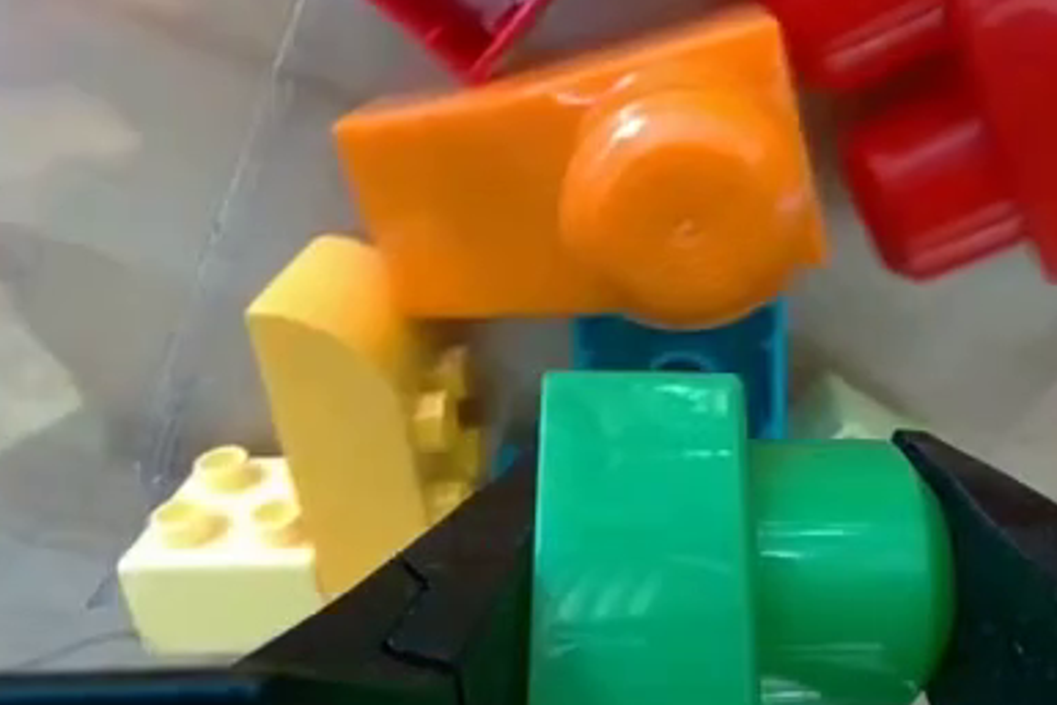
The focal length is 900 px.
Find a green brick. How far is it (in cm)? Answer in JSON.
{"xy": [646, 544], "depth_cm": 7.9}
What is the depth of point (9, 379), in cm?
16.8
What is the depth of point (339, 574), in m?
0.14
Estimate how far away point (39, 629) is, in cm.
19.4
